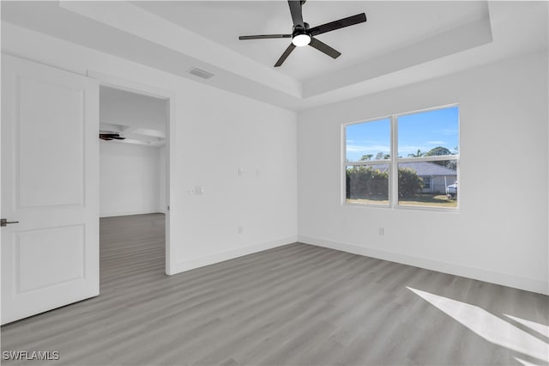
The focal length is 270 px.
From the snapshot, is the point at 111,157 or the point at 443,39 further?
the point at 111,157

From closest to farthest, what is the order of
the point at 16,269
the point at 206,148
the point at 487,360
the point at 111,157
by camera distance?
the point at 487,360
the point at 16,269
the point at 206,148
the point at 111,157

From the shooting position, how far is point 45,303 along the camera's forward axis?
2.55 m

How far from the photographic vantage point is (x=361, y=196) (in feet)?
15.6

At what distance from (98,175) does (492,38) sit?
442 centimetres

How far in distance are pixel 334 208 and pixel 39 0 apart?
457cm

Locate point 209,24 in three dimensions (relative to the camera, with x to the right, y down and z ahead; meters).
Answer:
(-0.72, -1.76, 2.96)

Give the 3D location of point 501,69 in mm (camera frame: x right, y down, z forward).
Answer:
(2766, -1386, 3246)

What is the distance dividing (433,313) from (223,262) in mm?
2819

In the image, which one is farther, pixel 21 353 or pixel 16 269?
pixel 16 269

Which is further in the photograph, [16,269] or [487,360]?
[16,269]

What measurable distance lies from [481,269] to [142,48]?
486 centimetres

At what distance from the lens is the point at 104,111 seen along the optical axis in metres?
6.05

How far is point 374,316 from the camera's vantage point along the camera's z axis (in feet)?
8.19

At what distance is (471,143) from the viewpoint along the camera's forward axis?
11.4 ft

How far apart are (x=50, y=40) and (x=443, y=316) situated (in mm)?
4650

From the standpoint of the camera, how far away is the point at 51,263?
259 centimetres

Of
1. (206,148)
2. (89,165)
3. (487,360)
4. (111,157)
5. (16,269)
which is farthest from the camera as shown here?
(111,157)

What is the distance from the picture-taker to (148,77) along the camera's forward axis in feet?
11.2

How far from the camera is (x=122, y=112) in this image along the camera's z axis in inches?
240

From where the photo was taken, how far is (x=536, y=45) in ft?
9.44

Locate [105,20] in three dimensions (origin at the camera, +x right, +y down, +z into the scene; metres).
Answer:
(-1.57, -1.52, 2.48)

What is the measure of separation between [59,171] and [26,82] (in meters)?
0.84
